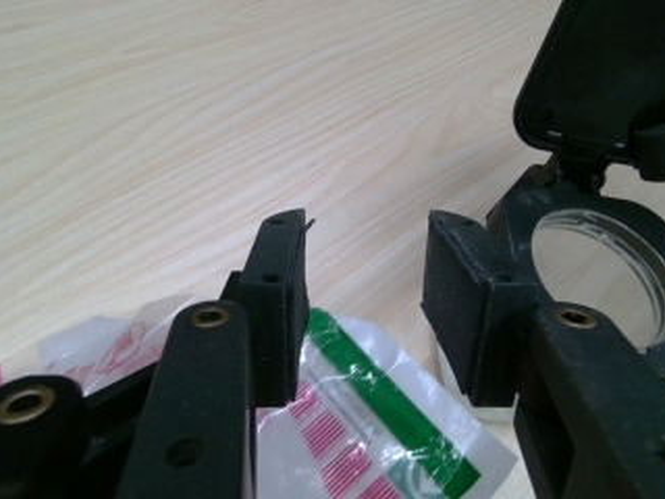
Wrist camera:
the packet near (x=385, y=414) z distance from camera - 5.8 inches.
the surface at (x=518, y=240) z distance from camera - 6.4 inches.
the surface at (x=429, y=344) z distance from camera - 8.9 inches.
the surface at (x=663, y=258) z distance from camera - 6.7 inches.
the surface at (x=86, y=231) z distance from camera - 9.0 inches.
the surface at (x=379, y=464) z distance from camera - 5.5 inches.
